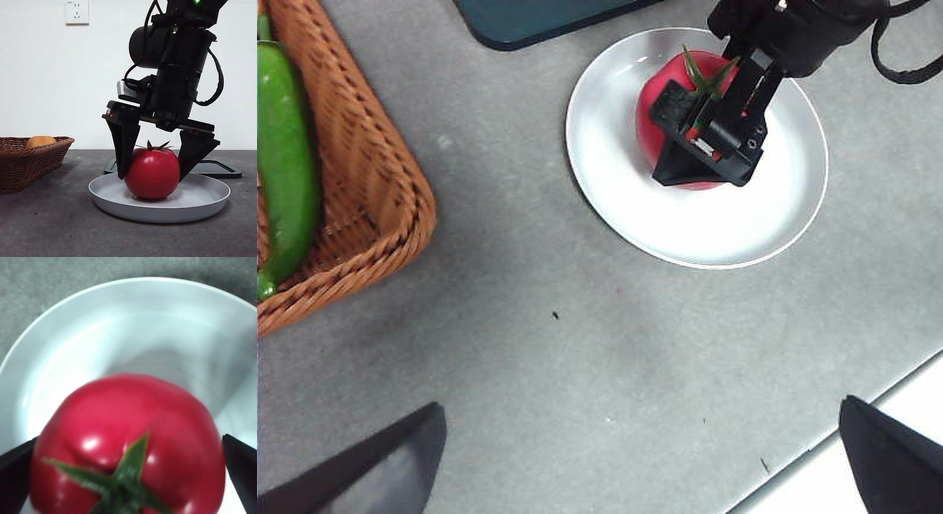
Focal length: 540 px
Q1. Would the gripper still be short of the long green pepper near (287,166) after advancing 400 millimeters in the direction it points? (Y/N)
A1. N

Q2. The long green pepper near (287,166) sideways from the fingers: how far?
A2. 197 millimeters left

Q3. Is the long green pepper near (287,166) higher or lower than the gripper's aim point in the wrist camera, and by what distance?
A3. 28 millimeters up

